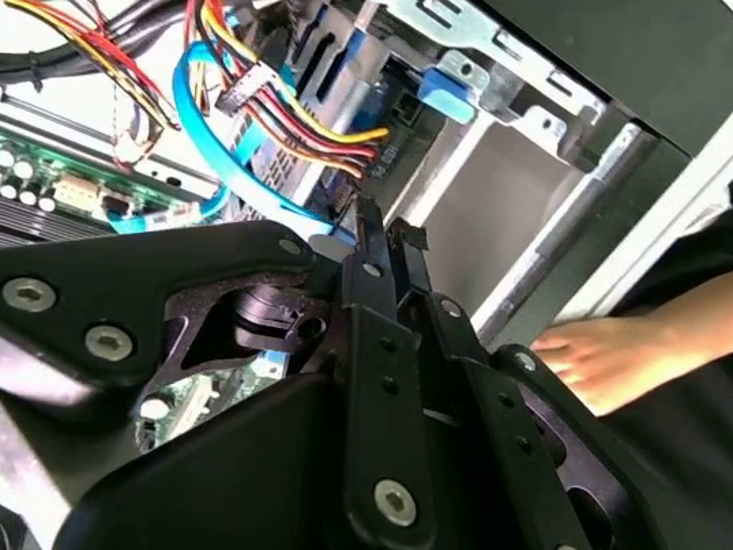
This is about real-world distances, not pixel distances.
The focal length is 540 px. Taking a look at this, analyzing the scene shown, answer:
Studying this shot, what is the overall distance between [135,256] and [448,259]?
0.196 meters

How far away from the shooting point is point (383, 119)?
0.165m

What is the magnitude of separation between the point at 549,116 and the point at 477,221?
83 millimetres

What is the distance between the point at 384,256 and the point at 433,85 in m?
0.058

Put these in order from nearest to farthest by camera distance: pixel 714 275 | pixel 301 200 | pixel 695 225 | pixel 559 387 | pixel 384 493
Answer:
pixel 384 493
pixel 559 387
pixel 301 200
pixel 714 275
pixel 695 225

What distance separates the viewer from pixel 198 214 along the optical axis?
25.7cm

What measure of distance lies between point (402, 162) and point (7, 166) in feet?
0.703

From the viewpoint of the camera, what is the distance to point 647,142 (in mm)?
176

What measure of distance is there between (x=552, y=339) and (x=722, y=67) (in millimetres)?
331

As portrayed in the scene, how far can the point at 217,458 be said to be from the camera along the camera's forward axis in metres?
0.067

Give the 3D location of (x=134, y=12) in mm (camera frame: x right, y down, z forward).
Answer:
(-93, -105, 209)

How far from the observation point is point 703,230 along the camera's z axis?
0.773m

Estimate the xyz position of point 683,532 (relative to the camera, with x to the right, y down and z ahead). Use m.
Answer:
(0.050, 0.041, 0.088)

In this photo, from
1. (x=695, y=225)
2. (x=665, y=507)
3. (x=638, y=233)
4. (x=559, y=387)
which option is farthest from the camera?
(x=695, y=225)

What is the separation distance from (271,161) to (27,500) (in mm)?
172

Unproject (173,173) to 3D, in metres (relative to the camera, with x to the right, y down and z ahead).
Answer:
(-0.110, -0.058, 0.303)

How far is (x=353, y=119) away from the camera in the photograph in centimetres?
16.9

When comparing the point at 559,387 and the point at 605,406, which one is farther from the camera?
the point at 605,406

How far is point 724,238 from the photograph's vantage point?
0.761 metres

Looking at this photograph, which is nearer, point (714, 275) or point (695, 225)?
point (714, 275)

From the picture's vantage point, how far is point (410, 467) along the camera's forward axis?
7.1 centimetres

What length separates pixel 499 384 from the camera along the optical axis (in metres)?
0.098

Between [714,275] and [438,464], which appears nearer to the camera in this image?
[438,464]
